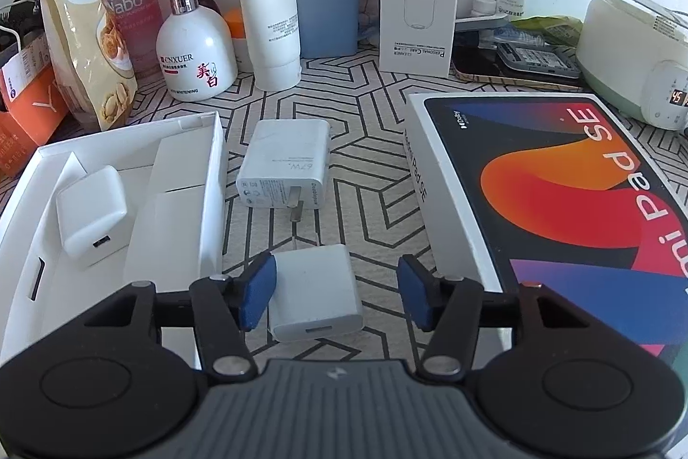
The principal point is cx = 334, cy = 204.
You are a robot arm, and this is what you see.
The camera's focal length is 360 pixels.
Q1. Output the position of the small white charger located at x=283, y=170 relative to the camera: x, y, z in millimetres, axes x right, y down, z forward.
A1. (-31, -4, 214)

